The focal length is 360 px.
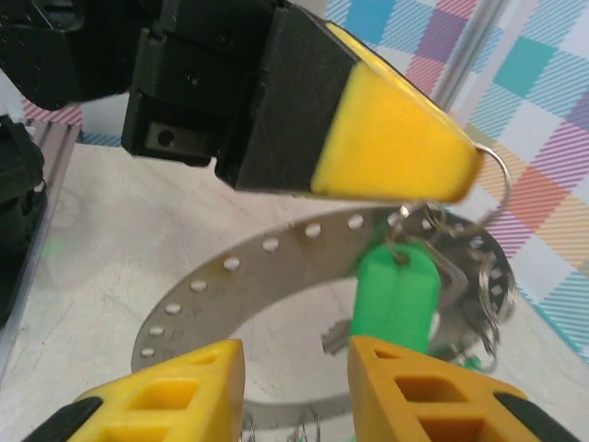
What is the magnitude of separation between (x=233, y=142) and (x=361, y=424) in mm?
96

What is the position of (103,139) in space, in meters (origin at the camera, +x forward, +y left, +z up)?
(0.662, 0.344, 0.152)

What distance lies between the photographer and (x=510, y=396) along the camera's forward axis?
0.202ft

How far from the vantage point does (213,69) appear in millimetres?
117

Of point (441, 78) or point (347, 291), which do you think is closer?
point (347, 291)

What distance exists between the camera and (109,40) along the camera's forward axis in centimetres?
19.2

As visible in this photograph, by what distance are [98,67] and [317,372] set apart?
0.343 meters

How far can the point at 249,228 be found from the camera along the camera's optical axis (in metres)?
0.549

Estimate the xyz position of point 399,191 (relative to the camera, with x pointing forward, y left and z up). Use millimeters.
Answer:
(91, -28, 8)

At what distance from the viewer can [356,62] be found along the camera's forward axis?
8.6 cm

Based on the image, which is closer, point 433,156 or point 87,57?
point 433,156

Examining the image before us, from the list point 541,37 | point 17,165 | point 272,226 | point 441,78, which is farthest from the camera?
point 441,78

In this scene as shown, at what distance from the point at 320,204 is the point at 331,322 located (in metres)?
0.261

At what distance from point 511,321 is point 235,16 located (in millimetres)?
602

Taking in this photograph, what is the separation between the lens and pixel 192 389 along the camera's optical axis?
71 millimetres

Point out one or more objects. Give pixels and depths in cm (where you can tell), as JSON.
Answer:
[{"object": "keyring", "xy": [239, 267]}, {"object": "green tag", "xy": [396, 296], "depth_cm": 9.6}]

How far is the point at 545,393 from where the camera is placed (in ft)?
1.493

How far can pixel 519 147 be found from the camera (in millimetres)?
662
